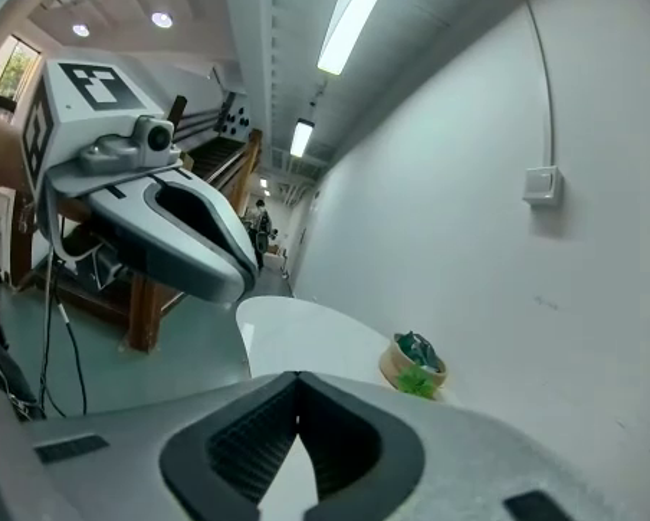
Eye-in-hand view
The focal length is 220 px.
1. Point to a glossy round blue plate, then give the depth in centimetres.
I don't see any glossy round blue plate in this image.
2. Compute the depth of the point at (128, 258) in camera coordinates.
9.3 centimeters
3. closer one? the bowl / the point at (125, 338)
The bowl
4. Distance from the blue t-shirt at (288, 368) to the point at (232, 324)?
I can't see the blue t-shirt here.
